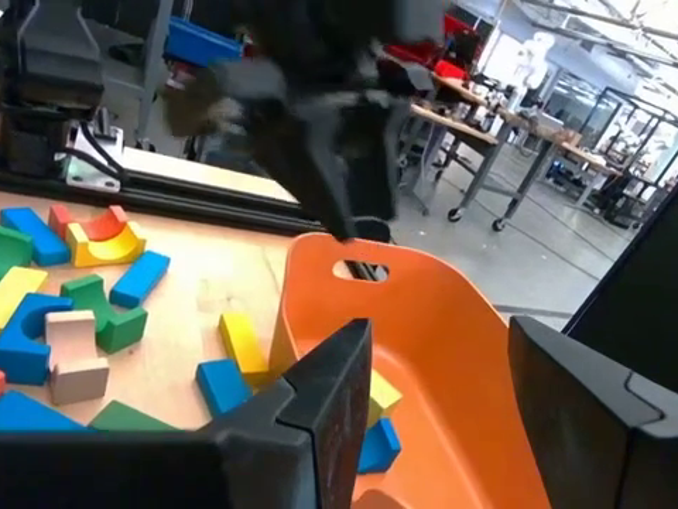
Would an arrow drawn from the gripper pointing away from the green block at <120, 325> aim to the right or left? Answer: right
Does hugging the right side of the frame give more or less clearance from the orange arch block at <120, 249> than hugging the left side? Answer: more
